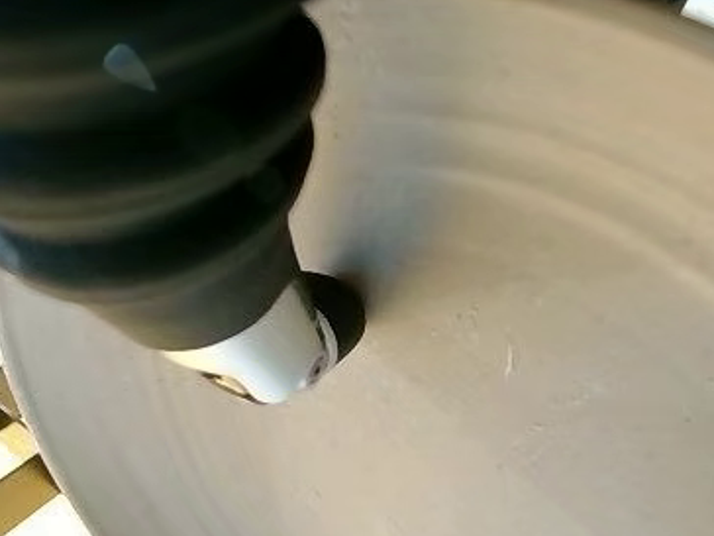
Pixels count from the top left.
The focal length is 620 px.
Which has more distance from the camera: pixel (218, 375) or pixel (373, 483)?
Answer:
Pixel (373, 483).
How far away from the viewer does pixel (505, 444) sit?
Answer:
117 mm.
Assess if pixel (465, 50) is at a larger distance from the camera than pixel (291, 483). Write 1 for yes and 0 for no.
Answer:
0
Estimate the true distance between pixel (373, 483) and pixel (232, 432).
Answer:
38 mm.
